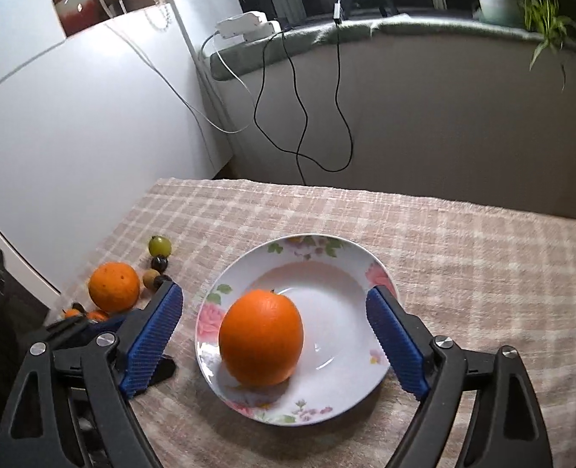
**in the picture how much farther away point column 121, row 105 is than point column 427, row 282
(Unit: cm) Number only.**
20.0

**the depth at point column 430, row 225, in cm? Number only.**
27.1

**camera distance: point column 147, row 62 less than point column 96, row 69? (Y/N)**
N

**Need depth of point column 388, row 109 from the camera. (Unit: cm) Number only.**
48.5

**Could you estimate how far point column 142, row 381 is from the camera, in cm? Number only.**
6.7

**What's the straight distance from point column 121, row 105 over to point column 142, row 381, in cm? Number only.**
57.2

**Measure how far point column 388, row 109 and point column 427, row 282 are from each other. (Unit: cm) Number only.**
41.0

